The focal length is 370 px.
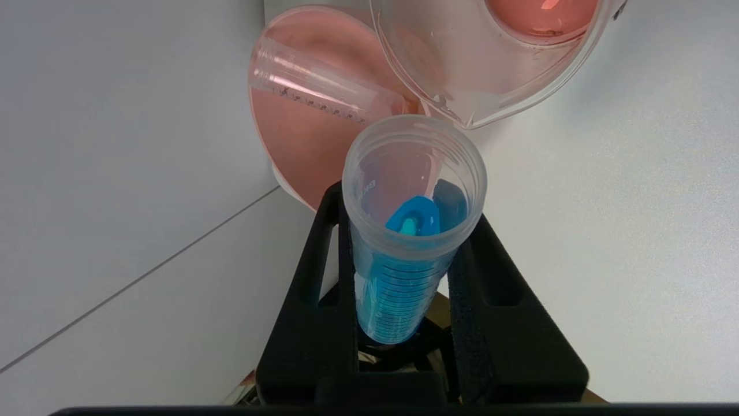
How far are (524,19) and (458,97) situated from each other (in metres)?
0.097

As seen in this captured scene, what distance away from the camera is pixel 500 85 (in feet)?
0.780

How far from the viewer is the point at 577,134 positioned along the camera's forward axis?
229mm

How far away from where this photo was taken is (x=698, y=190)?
0.677 feet

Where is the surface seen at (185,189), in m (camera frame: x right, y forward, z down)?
(-0.166, 0.341, -0.014)

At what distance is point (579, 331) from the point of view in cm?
30.6

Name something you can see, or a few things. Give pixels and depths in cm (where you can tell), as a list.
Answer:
- clear graduated tube (324,86)
- pink bowl (294,144): 29.8 cm
- container (491,86)

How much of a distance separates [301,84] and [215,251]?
0.264m

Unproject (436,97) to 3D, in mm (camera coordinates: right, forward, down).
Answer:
(29, 152, -44)

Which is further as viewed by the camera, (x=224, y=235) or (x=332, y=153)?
(x=224, y=235)

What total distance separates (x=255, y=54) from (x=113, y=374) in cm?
35.7

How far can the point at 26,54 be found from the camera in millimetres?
201

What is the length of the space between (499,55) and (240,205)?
310 mm

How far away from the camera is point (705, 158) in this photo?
19.7 cm

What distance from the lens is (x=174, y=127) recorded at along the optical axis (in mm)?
299

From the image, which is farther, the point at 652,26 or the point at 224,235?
the point at 224,235

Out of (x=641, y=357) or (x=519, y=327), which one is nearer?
(x=519, y=327)

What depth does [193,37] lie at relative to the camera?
276mm
